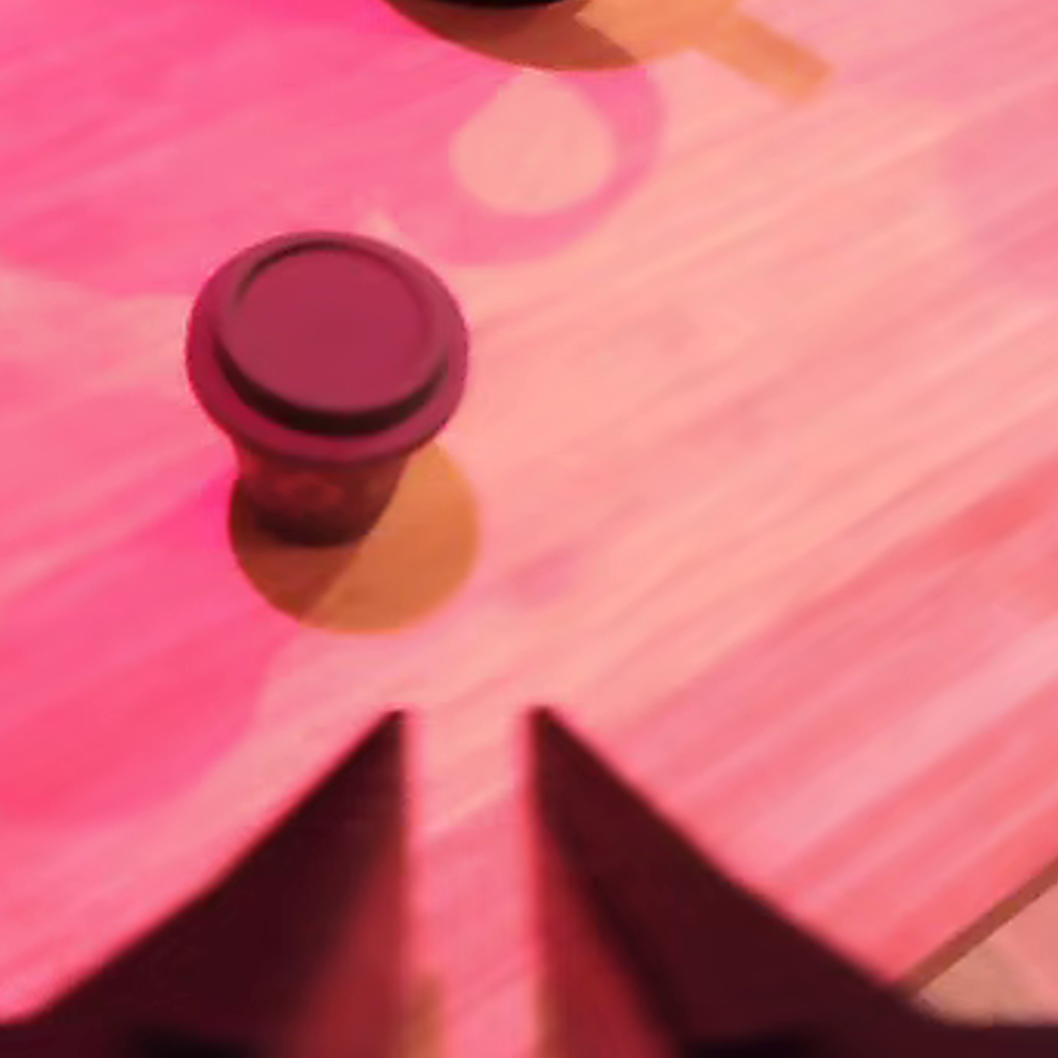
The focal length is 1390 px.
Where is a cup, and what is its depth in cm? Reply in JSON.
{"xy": [326, 338], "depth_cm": 17.2}
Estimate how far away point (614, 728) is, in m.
0.20
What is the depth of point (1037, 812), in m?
0.20
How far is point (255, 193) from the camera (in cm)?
23.9
